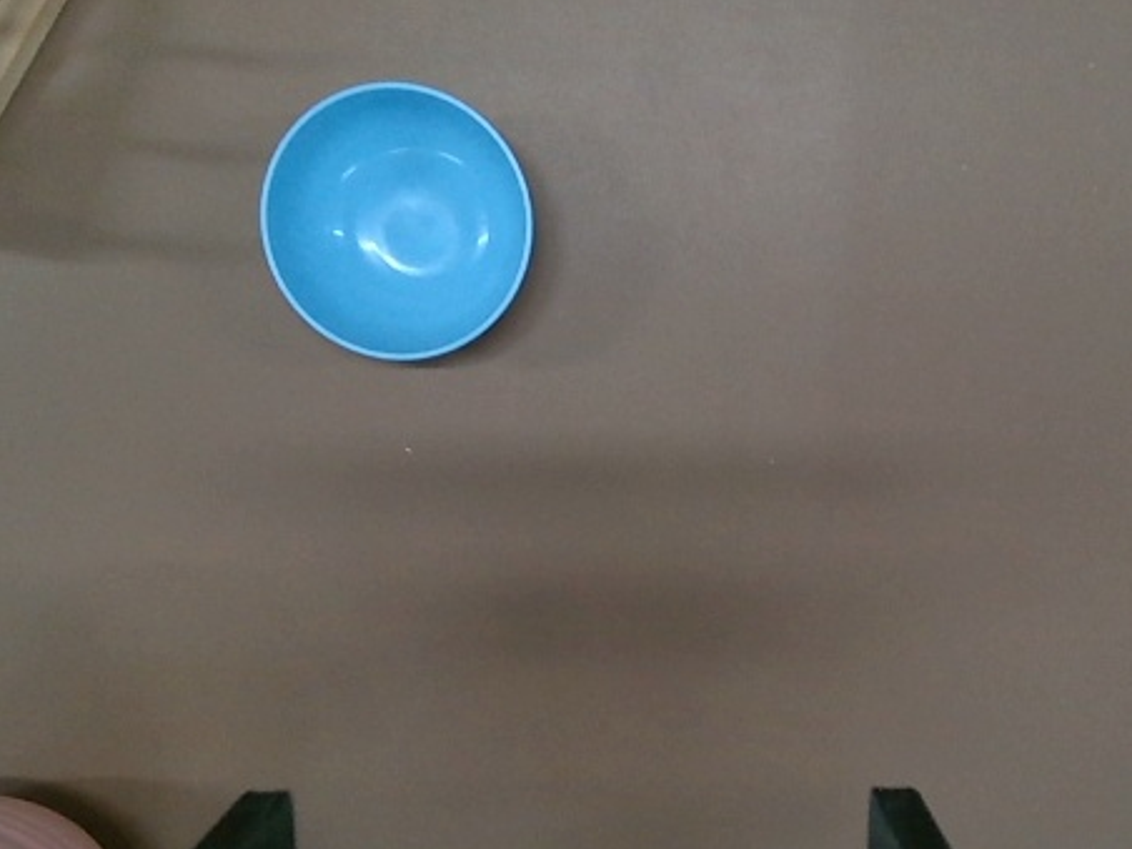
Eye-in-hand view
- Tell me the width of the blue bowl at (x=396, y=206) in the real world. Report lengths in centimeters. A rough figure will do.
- The blue bowl at (x=396, y=206): about 14 centimeters.
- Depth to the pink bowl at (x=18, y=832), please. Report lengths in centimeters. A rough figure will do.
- That's 54 centimeters.
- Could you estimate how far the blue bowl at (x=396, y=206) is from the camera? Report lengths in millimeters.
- The depth is 518 millimeters.
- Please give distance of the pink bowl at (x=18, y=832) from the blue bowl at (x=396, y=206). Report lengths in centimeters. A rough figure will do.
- Around 41 centimeters.
